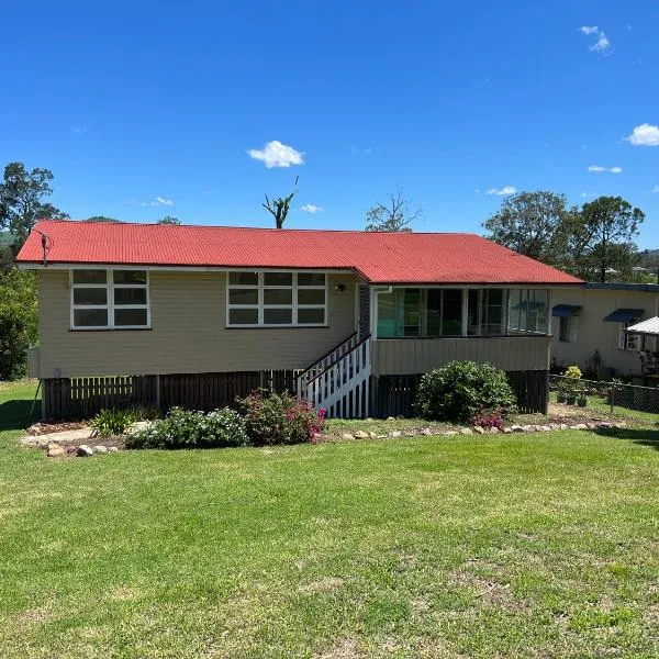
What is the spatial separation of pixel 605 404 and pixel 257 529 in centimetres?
1374

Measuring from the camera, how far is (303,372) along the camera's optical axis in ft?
47.1

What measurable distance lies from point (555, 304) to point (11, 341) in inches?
827

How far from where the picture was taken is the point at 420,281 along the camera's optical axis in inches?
521

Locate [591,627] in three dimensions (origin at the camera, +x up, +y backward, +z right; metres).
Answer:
(-1.91, -3.82, 1.68)

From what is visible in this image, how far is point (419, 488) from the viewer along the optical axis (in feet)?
23.5

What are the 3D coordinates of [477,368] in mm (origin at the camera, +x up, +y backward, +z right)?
(-861, -13156, 3263)

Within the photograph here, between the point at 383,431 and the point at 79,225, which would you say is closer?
the point at 383,431

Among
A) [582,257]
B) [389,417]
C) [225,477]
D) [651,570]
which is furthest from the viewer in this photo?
[582,257]

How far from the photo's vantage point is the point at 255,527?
5.81m

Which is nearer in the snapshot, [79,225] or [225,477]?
[225,477]

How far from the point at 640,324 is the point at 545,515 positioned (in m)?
14.7

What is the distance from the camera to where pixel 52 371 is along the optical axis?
41.8 feet

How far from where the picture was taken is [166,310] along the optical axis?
13523mm

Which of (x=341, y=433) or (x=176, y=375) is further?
(x=176, y=375)

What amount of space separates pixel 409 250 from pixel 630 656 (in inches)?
528

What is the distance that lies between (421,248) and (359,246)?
6.03 feet

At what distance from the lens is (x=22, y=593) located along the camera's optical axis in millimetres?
4562

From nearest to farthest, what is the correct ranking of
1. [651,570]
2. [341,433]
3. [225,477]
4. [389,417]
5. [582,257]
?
[651,570]
[225,477]
[341,433]
[389,417]
[582,257]

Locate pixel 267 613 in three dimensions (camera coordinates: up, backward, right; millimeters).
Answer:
(-1962, -4117, -429)

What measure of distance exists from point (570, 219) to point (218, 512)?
45.4m

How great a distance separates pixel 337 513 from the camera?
20.2ft

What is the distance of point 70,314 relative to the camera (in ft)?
42.1
